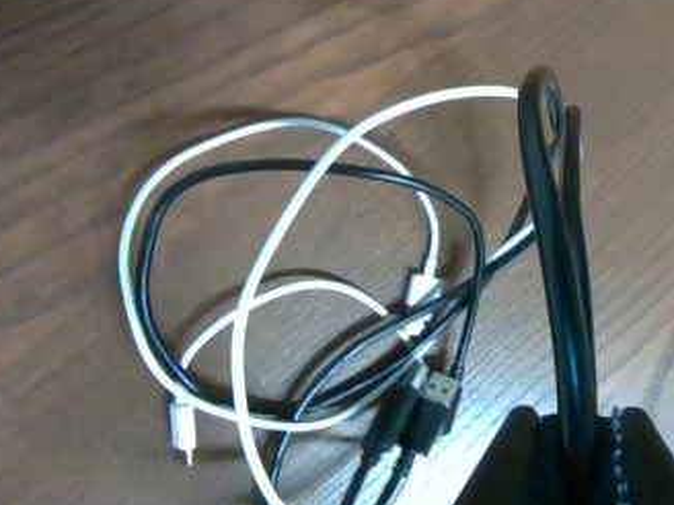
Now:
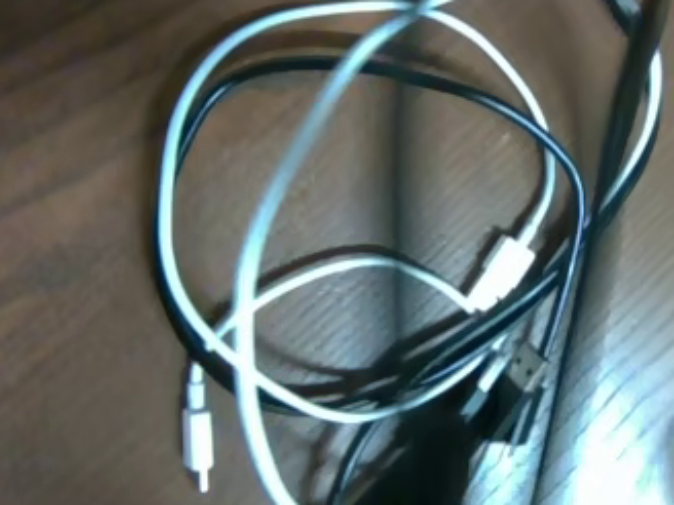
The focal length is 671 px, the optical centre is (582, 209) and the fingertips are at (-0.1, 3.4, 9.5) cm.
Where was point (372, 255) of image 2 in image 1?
[319, 278]
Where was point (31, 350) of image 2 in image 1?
[70, 345]
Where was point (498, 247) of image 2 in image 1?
[416, 276]
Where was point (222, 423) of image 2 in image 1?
[201, 416]
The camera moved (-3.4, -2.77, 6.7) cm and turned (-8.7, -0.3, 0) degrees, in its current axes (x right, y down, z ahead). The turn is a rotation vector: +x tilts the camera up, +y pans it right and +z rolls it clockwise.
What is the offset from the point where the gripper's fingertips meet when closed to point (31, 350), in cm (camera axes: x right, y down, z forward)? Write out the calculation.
In image 1: (70, 345)
Lens distortion: small
Corrected for the turn = (70, 345) rotated by (8.7, 0.3, 0) degrees = (85, 241)
Shift in y = 241 - 350 = -109 px
Pixels from centre = 241 - 209 = 32 px
Depth = (focal length * move down - pixels from centre * move ahead) / shift = (671 * (-2.77) - 32 * 6.7) / (-109) = (-1858.67 - 214.4) / (-109) = -2073.07 / (-109) = 19.0 cm
Right of the camera ~ -15.8 cm
Down from the camera ~ 4.0 cm
Offset = (right, down, depth) - fingertips = (-15.8, 4.0, 19.0) - (-0.1, 3.4, 9.5) = (-15.7, 0.6, 9.5) cm
Would closing now pinch that exact spot? no
